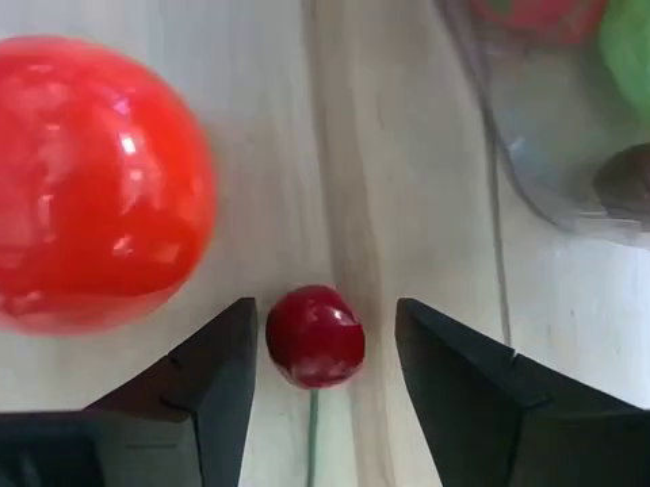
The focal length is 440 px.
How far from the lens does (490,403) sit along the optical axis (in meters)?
0.069

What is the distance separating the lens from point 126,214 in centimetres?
6.6

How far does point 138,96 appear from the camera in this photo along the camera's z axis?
2.70 inches

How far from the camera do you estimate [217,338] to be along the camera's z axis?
80 mm

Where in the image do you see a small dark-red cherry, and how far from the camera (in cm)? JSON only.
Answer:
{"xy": [314, 333], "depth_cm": 9.9}

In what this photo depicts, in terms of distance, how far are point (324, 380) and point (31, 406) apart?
0.073 meters

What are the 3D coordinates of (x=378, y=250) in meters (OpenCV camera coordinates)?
(0.014, 0.002, 0.115)

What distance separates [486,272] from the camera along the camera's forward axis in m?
0.120

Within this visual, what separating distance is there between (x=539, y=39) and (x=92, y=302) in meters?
0.122

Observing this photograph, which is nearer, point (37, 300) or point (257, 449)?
point (37, 300)

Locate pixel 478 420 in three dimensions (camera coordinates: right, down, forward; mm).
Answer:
(25, 28, 72)

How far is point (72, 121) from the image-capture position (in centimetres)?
6.2

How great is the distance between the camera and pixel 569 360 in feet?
0.411

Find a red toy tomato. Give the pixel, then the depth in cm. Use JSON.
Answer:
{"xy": [42, 183], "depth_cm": 6.1}

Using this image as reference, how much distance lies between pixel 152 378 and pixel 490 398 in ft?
0.168

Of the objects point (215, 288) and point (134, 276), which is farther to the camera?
point (215, 288)

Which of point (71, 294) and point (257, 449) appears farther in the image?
point (257, 449)

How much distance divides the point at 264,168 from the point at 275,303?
0.112ft

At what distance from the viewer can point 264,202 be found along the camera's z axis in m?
0.110
